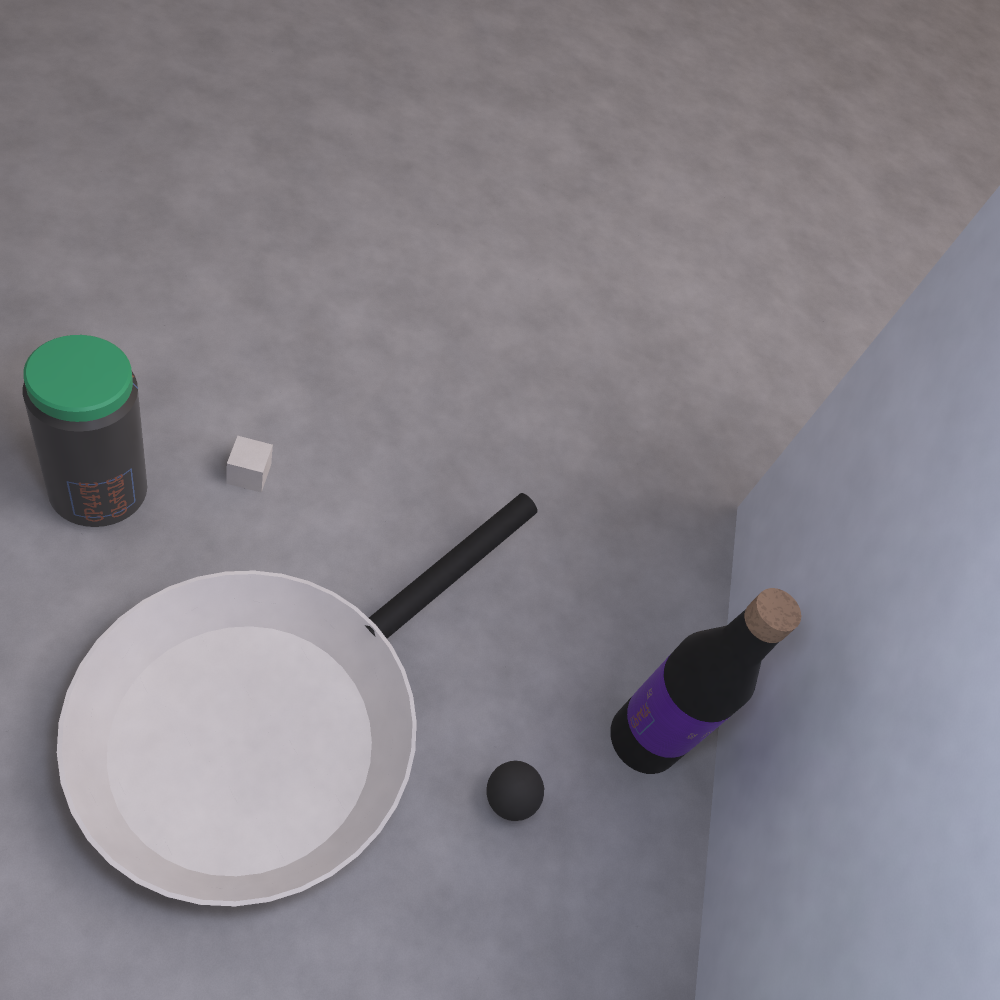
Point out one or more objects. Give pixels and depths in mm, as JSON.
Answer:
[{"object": "ball", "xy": [515, 790], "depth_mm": 694}, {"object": "pan", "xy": [248, 729], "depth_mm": 709}]

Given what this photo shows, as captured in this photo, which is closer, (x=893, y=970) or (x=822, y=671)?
(x=893, y=970)

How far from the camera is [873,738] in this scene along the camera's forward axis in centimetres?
56.4

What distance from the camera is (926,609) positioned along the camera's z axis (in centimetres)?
55.3

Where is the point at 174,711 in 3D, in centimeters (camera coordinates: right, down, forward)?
(-23.7, 15.4, 70.3)

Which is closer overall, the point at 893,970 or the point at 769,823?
the point at 893,970

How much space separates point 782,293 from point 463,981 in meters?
0.837

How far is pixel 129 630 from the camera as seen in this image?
69.6 centimetres

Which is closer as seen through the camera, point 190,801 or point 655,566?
point 190,801

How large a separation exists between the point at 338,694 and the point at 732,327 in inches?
24.66

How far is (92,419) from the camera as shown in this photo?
663 mm

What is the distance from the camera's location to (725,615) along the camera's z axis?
87.3cm

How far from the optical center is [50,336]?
862 millimetres

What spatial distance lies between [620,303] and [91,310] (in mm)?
542

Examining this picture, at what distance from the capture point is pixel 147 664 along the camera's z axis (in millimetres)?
716

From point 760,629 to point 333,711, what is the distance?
327 millimetres

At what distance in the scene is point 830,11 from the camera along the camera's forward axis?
158.6 cm

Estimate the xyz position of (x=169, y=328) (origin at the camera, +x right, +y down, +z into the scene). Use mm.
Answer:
(-307, -160, 899)
